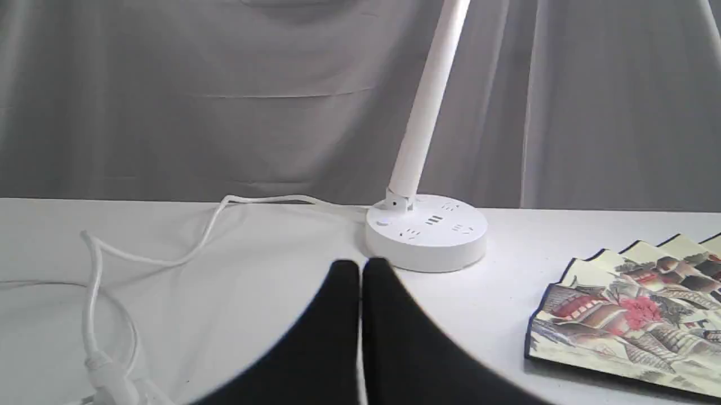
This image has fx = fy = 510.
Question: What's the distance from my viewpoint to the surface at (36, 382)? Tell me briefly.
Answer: About 1.3 ft from the camera.

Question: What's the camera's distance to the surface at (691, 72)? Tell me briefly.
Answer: About 4.3 ft.

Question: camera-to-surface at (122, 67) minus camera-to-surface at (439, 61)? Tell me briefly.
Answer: 3.0 ft more distance.

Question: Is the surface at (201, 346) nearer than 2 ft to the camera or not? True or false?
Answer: true

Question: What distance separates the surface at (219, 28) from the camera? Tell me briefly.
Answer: 4.6 ft, roughly.

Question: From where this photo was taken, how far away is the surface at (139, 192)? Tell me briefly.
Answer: 5.2 ft, roughly.

